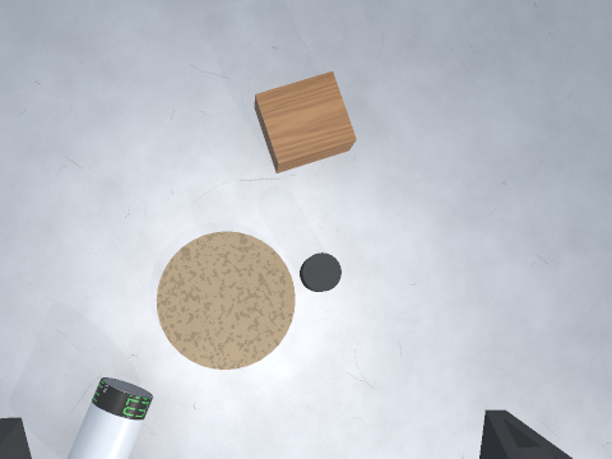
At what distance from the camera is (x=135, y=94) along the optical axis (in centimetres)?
42.3

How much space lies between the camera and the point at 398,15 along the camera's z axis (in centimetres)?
44.5

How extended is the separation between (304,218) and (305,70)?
0.331 feet

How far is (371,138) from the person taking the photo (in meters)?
0.434

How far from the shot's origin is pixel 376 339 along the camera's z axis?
16.54 inches

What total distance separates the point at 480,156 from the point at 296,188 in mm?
129

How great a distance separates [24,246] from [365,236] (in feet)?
0.715

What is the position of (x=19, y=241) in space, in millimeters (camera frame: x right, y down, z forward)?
(-181, 8, 407)

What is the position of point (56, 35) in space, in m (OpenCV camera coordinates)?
(-0.163, -0.128, 0.423)

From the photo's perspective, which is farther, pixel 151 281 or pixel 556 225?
pixel 556 225

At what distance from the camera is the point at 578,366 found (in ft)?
1.411

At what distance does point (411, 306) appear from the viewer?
1.393 ft

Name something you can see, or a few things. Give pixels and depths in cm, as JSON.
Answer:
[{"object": "battery", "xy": [111, 421], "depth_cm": 36.9}, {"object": "coaster", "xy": [226, 300], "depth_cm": 41.1}, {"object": "cap", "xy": [320, 272], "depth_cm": 39.5}, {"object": "block", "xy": [304, 121], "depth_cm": 40.0}]

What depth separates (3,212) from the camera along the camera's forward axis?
40.8 cm

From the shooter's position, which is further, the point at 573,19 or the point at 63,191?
the point at 573,19

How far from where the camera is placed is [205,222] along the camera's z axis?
0.419 m

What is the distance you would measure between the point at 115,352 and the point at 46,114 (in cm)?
16.0
